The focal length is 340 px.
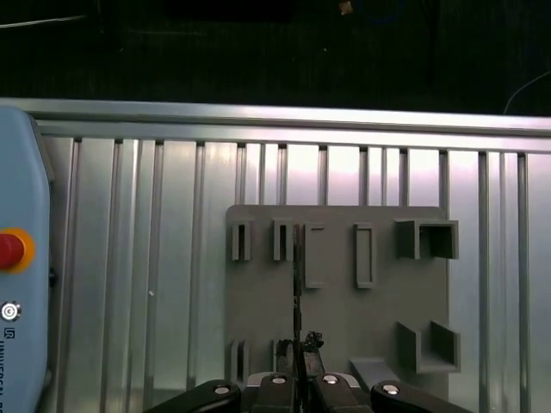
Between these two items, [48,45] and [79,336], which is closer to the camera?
[79,336]

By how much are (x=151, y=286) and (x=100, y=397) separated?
0.113 m

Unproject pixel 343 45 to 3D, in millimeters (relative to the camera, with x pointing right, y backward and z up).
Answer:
(246, -1198, 587)

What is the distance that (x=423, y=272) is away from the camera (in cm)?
32.1

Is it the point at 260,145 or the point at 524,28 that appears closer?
the point at 260,145

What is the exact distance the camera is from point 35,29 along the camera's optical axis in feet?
3.883

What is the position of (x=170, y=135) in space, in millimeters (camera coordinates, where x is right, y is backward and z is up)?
(-101, -329, 73)

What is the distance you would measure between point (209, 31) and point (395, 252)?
1.152 m

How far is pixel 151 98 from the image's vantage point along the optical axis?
1.178 metres

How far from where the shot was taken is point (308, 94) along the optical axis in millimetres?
1181

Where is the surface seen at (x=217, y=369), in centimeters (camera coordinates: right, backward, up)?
(-5.3, -31.8, -14.9)

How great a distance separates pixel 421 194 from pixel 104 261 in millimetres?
310

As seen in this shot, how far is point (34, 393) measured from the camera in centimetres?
27.8

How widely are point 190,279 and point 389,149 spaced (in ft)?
0.752

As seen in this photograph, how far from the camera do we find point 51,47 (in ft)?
3.896

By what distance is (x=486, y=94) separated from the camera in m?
1.207

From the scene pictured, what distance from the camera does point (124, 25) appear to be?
119.2cm

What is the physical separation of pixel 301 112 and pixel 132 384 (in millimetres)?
304

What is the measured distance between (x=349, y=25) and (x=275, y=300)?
3.901 feet

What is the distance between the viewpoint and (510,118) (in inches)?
13.25
